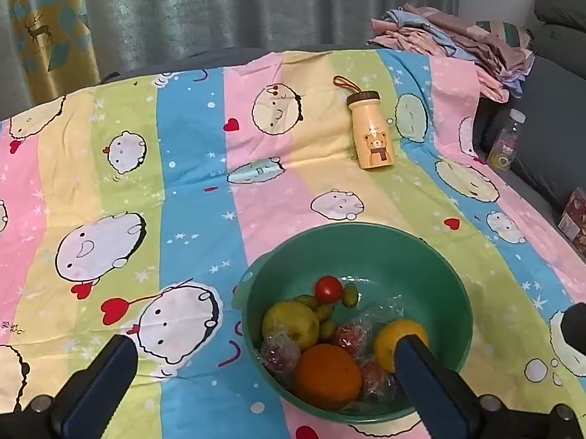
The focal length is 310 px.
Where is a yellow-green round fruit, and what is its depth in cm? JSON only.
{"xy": [292, 316], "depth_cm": 27.6}
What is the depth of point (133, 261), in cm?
40.9
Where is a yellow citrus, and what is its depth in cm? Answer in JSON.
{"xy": [387, 339], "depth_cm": 25.6}
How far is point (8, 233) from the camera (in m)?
0.451
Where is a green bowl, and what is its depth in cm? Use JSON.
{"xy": [384, 260], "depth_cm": 33.0}
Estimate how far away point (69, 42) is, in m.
0.598
